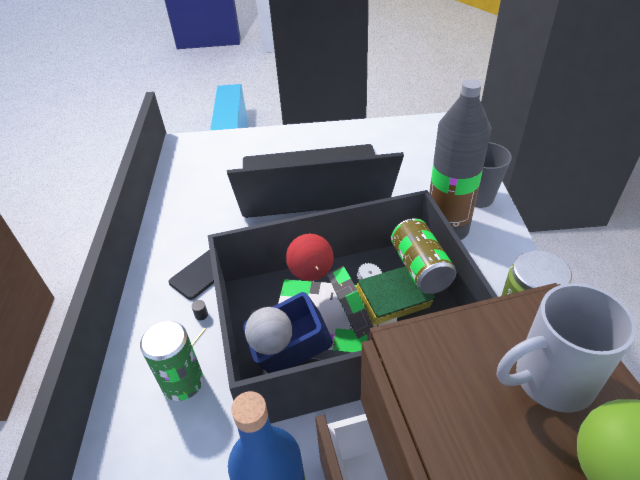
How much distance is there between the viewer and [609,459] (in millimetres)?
369

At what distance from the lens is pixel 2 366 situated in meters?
1.642

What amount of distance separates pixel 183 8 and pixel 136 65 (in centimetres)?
49.6

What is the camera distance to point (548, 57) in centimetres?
160.0

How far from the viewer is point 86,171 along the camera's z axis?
2.609 meters

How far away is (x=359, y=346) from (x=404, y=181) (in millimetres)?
471

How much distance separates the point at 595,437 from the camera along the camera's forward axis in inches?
15.07

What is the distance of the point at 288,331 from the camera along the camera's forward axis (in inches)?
27.97

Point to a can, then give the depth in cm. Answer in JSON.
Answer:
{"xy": [423, 256], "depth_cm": 79.6}

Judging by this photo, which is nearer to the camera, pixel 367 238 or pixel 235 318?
pixel 235 318

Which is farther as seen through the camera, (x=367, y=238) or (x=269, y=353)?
(x=367, y=238)

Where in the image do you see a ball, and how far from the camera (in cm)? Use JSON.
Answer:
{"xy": [268, 330], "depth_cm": 69.4}

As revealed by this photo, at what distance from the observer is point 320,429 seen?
604 millimetres

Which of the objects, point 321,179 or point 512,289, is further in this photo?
point 321,179

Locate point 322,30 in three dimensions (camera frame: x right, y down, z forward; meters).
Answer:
(0.009, -0.773, 1.884)

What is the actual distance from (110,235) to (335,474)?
58.6cm

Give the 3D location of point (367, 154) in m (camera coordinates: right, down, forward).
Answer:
(0.112, -0.201, 1.200)

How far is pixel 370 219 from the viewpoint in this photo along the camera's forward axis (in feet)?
3.057

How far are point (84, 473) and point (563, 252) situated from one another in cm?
189.4
